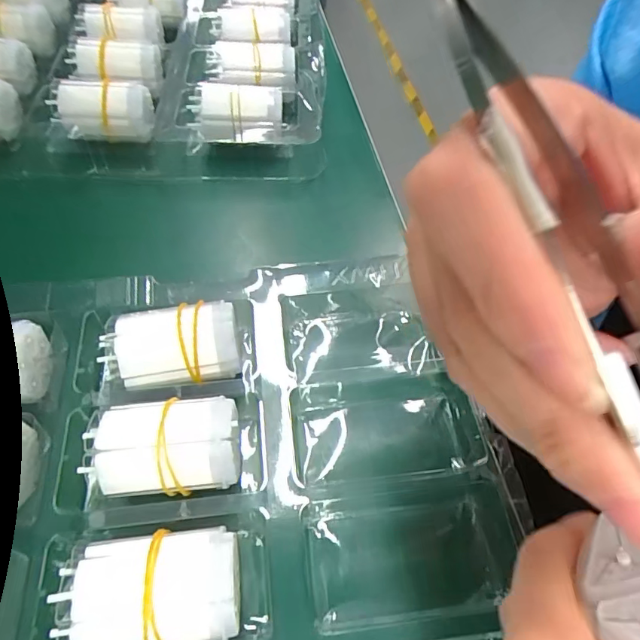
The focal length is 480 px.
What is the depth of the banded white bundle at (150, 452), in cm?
19.8
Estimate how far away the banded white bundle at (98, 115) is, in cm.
32.8
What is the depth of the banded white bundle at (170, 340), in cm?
23.8
